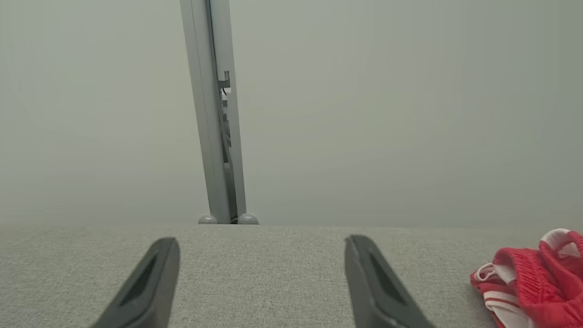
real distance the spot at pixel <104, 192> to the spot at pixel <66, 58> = 249 millimeters
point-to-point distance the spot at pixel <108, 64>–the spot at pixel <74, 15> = 90 millimeters
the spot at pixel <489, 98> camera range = 650 millimeters
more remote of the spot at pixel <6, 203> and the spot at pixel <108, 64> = the spot at pixel <6, 203>
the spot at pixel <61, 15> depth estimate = 675 millimeters
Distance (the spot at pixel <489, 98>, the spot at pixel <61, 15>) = 684 millimeters
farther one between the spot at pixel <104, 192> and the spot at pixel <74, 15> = the spot at pixel <104, 192>
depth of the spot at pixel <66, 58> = 698 millimeters
